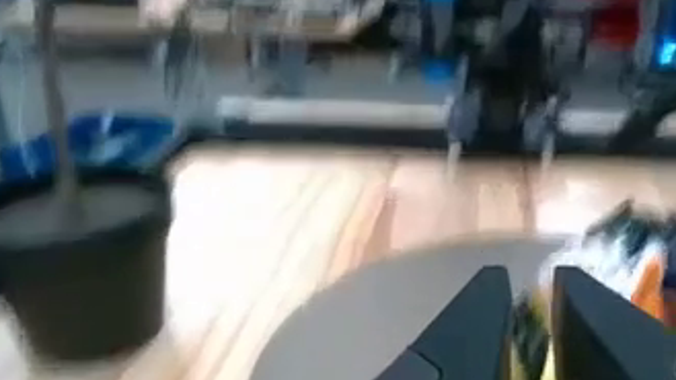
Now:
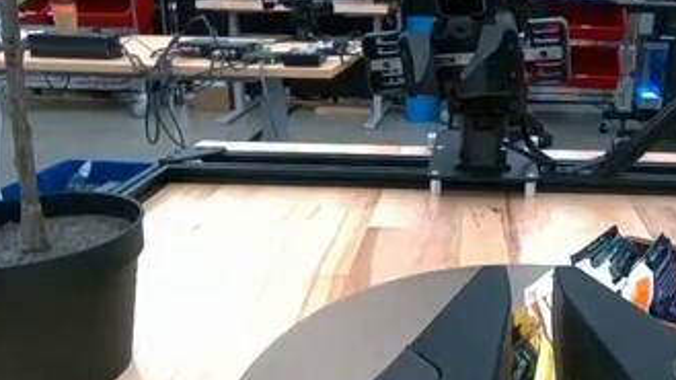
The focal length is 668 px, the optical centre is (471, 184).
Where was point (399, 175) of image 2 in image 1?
[417, 140]
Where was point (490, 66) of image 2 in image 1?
[510, 39]
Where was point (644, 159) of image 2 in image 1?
[661, 126]
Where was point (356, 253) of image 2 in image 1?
[376, 220]
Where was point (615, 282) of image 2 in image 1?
[628, 257]
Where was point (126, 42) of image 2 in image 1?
out of view
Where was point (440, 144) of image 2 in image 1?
[458, 110]
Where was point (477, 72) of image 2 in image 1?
[498, 47]
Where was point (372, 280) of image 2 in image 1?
[391, 247]
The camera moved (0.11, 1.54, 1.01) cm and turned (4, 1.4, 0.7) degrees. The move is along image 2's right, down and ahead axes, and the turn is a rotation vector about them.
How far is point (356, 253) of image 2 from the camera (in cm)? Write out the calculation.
In image 1: (376, 220)
Lens distortion: small
Corrected for the turn = (376, 220) rotated by (-4, -1.4, -0.7) degrees = (359, 269)
Shift in y = 269 − 253 = 16 px
Pixels from centre = 269 − 184 = 85 px
Depth = (focal length × move down − pixels from centre × move ahead) ÷ shift = (668 × 1.54 − 85 × 1.01) ÷ 16 = (1028.72 − 85.85) ÷ 16 = 942.87 ÷ 16 = 58.9 cm
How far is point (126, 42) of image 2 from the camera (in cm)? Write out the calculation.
In image 1: out of view, so can't triangulate
Depth by eye ≈ 221.3 cm
